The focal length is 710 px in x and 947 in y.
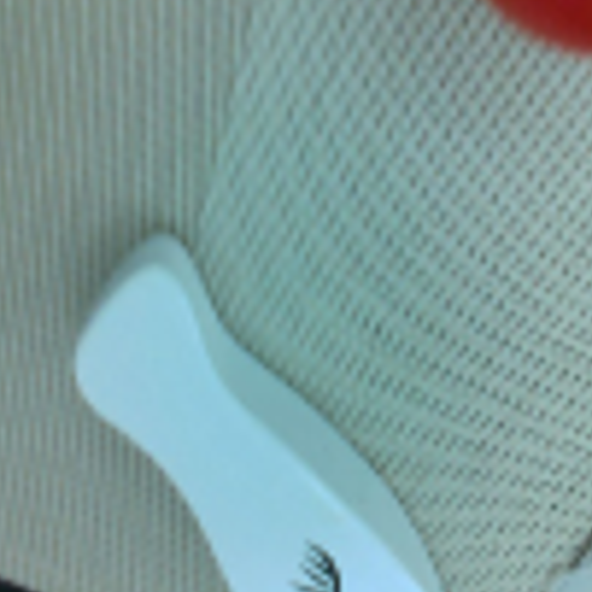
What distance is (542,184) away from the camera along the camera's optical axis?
0.132 metres

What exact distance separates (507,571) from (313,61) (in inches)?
3.78

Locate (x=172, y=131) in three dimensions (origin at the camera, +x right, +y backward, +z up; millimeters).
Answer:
(-23, -133, 23)

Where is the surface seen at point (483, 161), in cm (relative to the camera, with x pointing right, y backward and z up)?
(3.4, -13.0, 1.8)

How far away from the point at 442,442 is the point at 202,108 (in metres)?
0.071

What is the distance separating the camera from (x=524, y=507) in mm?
156

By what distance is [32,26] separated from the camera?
128mm

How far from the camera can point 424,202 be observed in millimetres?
133

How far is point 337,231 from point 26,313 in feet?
0.215

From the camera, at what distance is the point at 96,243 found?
0.141 m

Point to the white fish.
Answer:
[260,483]

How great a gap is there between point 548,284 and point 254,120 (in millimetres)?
60

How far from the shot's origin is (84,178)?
13.7 cm

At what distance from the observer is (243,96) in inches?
5.09

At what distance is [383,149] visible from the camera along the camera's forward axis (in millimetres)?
131
